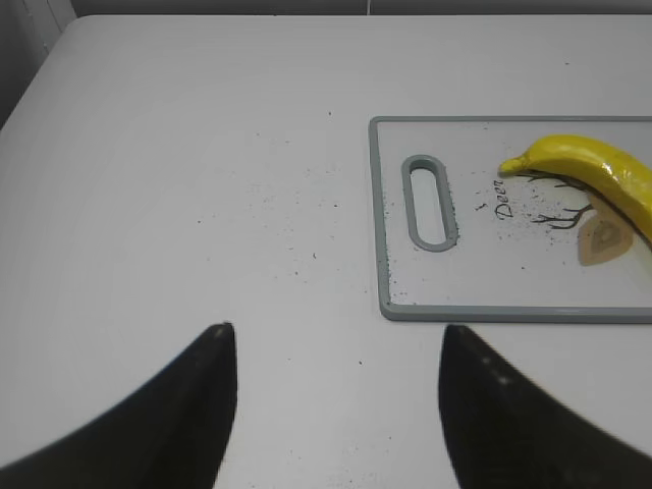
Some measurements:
depth reading for the spot at (238, 207): 443 millimeters.
farther object (the spot at (212, 154) | the spot at (145, 328)): The spot at (212, 154).
the spot at (495, 393) depth value: 101 millimeters.
the spot at (225, 290) observed depth: 390 millimeters.
estimated depth of the spot at (140, 226): 430 millimeters.
the spot at (286, 435) distance from viewpoint: 323 millimeters.
